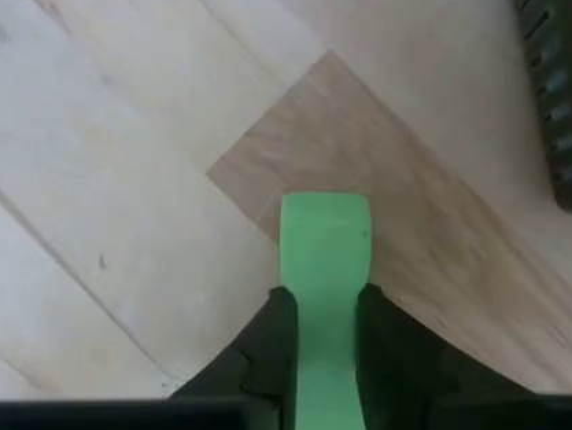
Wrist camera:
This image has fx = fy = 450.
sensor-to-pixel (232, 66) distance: 11.3 cm.
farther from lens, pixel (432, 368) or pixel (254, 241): Pixel (254, 241).
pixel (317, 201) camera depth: 10.1 cm.
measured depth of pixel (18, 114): 11.4 cm.
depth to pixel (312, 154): 11.1 cm.
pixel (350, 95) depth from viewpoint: 11.2 cm.
